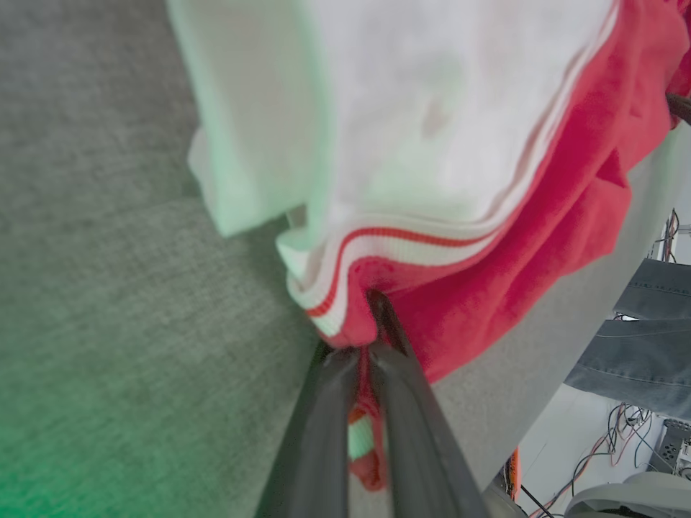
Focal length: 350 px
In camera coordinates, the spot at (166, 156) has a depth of 6.3 centimeters.
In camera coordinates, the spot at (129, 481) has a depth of 7.0 centimeters.
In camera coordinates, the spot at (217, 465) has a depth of 7.9 centimeters.
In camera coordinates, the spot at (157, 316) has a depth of 6.7 centimeters.
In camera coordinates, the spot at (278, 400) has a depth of 8.4 centimeters.
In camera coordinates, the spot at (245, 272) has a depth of 7.4 centimeters.
